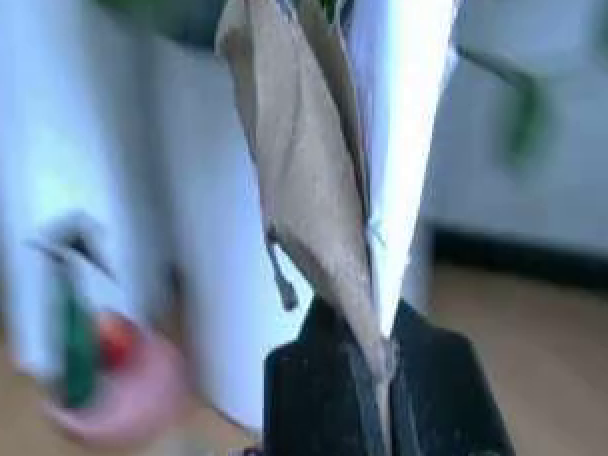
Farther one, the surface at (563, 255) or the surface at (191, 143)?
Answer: The surface at (563, 255) is the farther one.
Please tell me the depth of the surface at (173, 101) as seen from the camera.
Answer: The depth is 33.5in.
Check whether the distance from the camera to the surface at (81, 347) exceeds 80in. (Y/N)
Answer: N
